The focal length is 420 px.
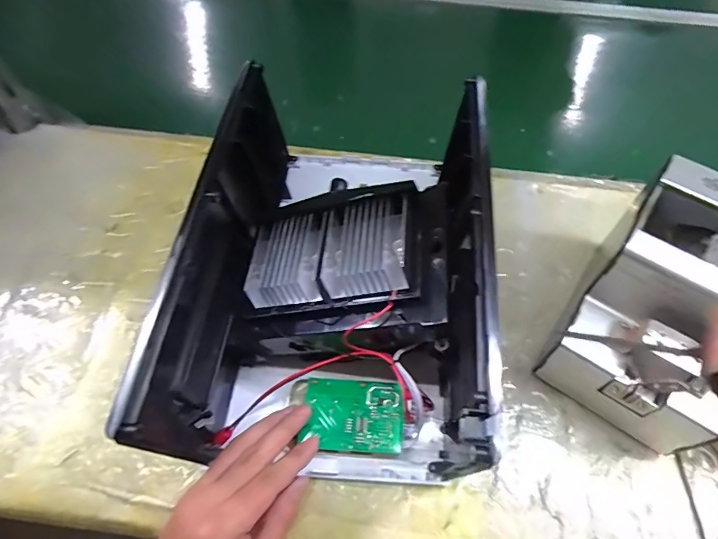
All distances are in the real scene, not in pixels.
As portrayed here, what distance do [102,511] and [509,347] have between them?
0.359 meters

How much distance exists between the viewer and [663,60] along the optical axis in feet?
2.321

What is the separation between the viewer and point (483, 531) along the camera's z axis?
31.5cm

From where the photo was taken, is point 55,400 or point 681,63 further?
point 681,63

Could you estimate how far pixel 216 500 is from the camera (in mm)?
287

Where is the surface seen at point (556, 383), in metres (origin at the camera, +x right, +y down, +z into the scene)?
(0.180, 0.103, 0.361)

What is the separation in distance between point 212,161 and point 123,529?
0.290 meters

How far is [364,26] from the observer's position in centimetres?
92.8

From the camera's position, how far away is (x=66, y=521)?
34.1cm

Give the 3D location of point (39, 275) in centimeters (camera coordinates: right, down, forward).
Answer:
(-31.9, 0.6, 45.6)

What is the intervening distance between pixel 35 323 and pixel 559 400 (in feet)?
1.623

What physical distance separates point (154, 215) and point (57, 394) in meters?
0.196

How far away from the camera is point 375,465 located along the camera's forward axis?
338 mm

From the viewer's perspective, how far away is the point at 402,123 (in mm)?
1211

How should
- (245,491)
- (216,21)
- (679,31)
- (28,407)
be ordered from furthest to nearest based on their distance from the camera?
(216,21) → (679,31) → (28,407) → (245,491)

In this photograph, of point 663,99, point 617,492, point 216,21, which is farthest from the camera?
point 216,21

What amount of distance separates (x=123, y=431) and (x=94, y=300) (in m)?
0.240

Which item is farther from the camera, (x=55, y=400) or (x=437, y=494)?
(x=55, y=400)

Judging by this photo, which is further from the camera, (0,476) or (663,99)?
(663,99)

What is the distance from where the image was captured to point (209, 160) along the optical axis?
0.337m

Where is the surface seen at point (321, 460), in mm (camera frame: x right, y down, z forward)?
(-28, 152, 337)

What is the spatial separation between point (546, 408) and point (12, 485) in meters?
0.438

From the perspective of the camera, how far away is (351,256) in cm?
31.9
